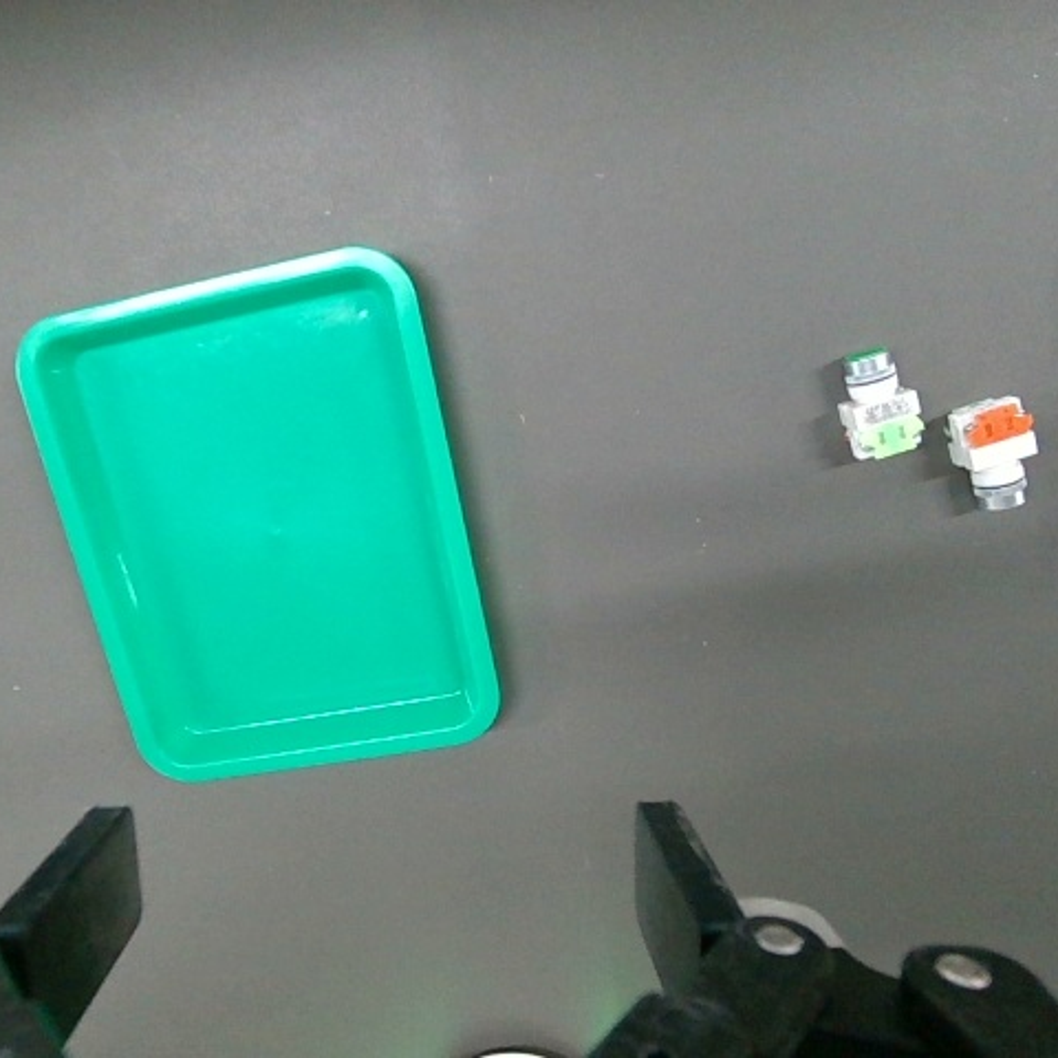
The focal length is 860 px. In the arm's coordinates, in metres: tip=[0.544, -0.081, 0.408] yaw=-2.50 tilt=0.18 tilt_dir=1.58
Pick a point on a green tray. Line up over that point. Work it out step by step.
Green tray: pixel (243, 439)
Going straight down, the gripper lands at: (494, 488)
Offset right in the picture: about -0.166 m
Offset up in the picture: about 0.033 m
Picture right, in the arm's axes = (cos(yaw), sin(yaw)) = (cos(-2.50), sin(-2.50)) = (-0.801, -0.598)
Picture up, in the arm's axes = (-sin(yaw), cos(yaw)) = (0.598, -0.801)
Move = offset right * picture right + offset up * picture up = -0.166 * (-0.801, -0.598) + 0.033 * (0.598, -0.801) = (0.153, 0.073) m
New position = tip + move = (0.544, -0.081) + (0.153, 0.073) = (0.697, -0.008) m
Length of the move = sqrt(0.153^2 + 0.073^2) = 0.170 m
Lined up before moving (within 0.02 m)? 0.170 >= 0.02, so no
